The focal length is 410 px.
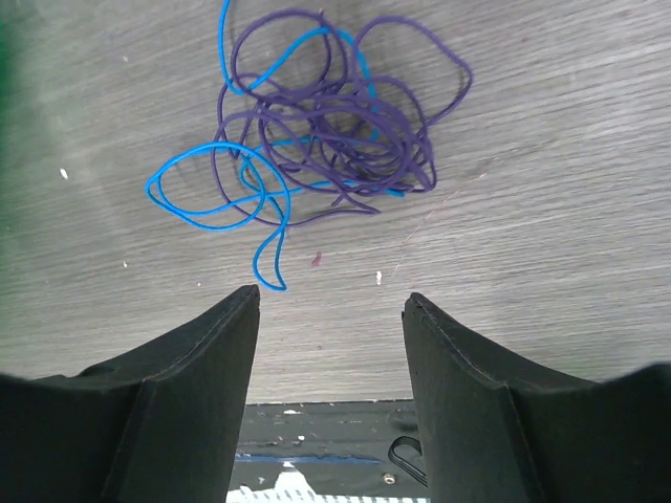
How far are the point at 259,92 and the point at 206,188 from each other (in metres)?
0.06

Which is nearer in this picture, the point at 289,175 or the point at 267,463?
the point at 289,175

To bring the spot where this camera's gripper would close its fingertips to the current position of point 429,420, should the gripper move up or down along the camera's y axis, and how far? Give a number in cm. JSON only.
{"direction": "down", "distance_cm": 2.6}

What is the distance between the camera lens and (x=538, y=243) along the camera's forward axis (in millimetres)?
196

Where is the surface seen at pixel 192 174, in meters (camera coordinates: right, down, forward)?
(-0.075, -0.040, 0.213)

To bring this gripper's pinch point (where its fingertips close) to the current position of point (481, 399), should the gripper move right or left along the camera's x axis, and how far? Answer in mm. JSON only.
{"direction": "right", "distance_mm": 27}

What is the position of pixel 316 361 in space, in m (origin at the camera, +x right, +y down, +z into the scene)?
(-0.014, 0.071, 0.265)

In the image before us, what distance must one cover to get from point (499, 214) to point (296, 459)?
0.812ft

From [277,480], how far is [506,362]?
1.045 ft

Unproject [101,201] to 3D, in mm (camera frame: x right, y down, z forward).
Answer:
(-135, -28, 233)

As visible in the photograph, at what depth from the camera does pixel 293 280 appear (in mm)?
235

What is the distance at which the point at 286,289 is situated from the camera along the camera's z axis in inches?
9.43

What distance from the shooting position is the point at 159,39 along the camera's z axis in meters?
0.18

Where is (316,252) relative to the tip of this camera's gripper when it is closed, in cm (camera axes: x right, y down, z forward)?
(-0.9, -1.8, 7.3)

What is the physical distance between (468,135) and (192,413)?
15.2 centimetres

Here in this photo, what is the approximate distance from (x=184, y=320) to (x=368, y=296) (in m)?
0.13

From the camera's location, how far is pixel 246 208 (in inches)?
8.55

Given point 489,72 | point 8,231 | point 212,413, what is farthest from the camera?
point 8,231

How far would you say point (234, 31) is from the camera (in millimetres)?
174

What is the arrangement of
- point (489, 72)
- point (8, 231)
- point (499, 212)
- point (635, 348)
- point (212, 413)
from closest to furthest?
point (212, 413), point (489, 72), point (499, 212), point (635, 348), point (8, 231)

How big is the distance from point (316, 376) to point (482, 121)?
186 millimetres

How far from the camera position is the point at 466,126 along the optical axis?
0.18 meters

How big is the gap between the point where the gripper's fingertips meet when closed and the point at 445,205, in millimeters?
81

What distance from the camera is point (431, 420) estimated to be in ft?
0.34

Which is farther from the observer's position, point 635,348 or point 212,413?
point 635,348

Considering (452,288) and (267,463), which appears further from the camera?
(267,463)

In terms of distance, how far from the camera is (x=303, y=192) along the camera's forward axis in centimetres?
20.6
